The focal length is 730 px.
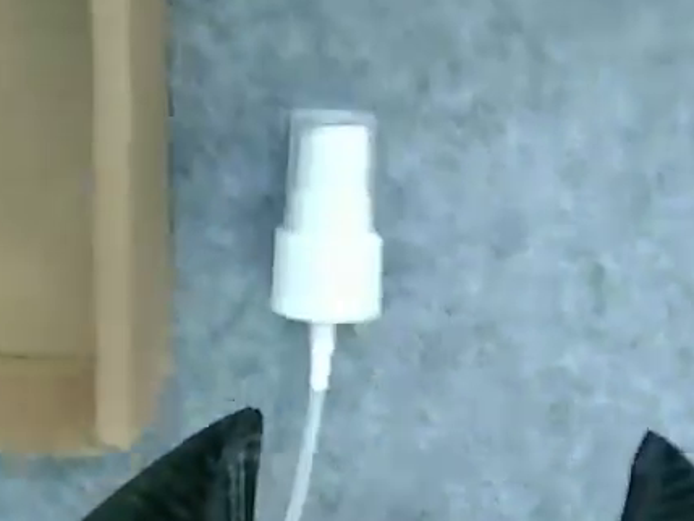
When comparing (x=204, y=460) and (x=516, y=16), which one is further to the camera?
(x=516, y=16)

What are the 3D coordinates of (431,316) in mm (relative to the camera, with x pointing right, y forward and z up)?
(19, 164, -13)

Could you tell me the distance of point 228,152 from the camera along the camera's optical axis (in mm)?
158

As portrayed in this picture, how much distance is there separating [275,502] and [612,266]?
0.311 feet

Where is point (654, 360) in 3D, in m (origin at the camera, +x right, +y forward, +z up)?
(0.069, 0.165, -0.022)

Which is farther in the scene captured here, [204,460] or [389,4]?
[389,4]

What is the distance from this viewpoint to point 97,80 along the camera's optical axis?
4.55 inches

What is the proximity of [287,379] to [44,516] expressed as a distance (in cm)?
7.0

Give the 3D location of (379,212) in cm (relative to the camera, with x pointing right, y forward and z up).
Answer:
(0.7, 16.0, 1.0)

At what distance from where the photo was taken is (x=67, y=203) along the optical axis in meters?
0.160

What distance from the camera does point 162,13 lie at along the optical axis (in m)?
0.146

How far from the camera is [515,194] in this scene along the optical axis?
159mm

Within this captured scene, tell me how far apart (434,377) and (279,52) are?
79mm

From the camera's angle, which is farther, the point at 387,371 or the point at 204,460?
the point at 387,371

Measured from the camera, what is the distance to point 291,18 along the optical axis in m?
0.154

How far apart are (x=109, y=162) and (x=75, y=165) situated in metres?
0.046

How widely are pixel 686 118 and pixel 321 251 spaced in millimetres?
82

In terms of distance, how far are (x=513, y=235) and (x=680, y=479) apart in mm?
66

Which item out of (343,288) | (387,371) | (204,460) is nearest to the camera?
(204,460)

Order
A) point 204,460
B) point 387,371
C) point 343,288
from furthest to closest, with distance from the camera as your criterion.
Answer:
1. point 387,371
2. point 343,288
3. point 204,460

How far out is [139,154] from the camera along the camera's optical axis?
0.128 metres

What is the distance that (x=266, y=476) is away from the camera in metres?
0.172

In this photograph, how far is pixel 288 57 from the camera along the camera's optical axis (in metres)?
0.155
